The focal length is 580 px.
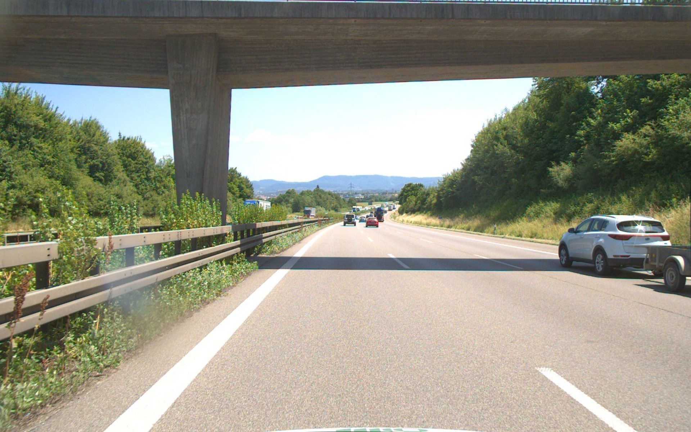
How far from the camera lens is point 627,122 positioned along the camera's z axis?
143 ft

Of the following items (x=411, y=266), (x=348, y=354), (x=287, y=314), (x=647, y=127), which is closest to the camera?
(x=348, y=354)

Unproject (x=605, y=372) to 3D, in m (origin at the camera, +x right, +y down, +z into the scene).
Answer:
(2.58, 1.54, 5.90)

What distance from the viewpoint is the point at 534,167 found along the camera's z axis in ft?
214

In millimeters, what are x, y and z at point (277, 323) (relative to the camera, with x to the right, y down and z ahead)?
(-1052, 1513, 8326)

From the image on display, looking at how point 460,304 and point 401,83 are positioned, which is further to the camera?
point 401,83

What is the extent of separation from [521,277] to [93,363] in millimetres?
11969

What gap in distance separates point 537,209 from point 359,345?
4984 cm

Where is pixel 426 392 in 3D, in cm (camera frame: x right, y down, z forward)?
(66, 152, 515)

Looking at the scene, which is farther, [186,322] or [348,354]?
[186,322]

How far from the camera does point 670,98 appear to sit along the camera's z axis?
40.1 m

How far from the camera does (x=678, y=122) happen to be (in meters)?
35.7

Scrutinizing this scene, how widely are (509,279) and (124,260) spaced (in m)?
9.25

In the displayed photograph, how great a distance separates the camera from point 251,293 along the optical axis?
37.5 feet

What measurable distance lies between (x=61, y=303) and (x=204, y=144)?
1175cm

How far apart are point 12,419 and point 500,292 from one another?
983cm

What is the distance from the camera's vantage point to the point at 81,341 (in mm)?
6519

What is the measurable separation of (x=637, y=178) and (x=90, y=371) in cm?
4191

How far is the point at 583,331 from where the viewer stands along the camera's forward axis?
804 centimetres

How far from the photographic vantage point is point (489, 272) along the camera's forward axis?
16.5 metres

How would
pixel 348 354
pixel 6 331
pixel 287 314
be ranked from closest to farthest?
pixel 6 331 < pixel 348 354 < pixel 287 314

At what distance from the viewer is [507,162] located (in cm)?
7027

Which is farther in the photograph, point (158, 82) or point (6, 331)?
point (158, 82)
